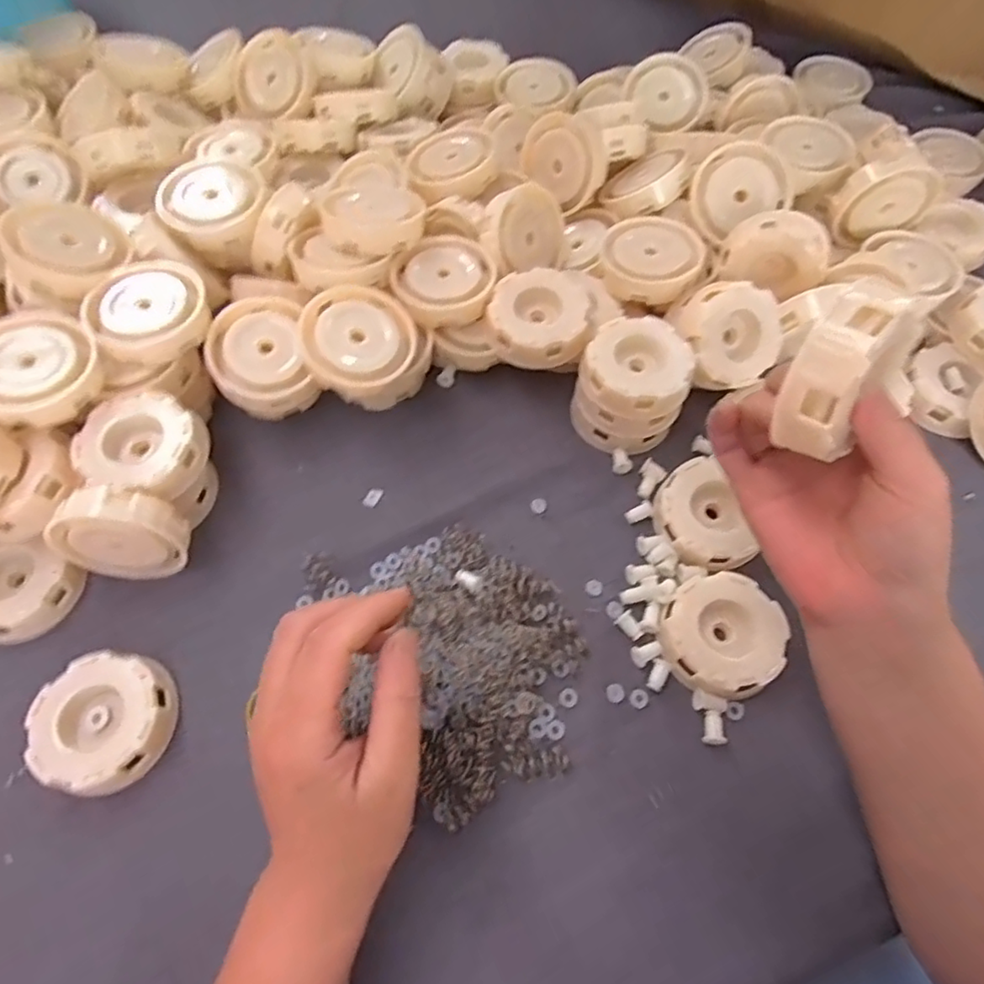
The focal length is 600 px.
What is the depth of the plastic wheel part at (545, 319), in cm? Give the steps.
Edge pixels: (486, 319), (591, 319)
True span ≈ 6.8 cm
Span in pixels = 591 - 486 = 105 px
Distance = focal length · true span / span in pixels = 600 · 6.8 / 105 = 38.9 cm
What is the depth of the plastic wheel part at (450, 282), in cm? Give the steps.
Edge pixels: (389, 278), (497, 278)
True span ≈ 7.3 cm
Span in pixels = 497 - 389 = 108 px
Distance = focal length · true span / span in pixels = 600 · 7.3 / 108 = 40.6 cm
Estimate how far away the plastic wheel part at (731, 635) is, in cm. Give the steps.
Edge pixels: (657, 635), (790, 635)
True span ≈ 7.3 cm
Span in pixels = 790 - 657 = 133 px
Distance = focal length · true span / span in pixels = 600 · 7.3 / 133 = 32.9 cm
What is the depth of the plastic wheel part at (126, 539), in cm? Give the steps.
Edge pixels: (44, 528), (188, 552)
True span ≈ 8.1 cm
Span in pixels = √((188 - 44)² + (552 - 528)²) = 146 px
Distance = focal length · true span / span in pixels = 600 · 8.1 / 146 = 33.3 cm
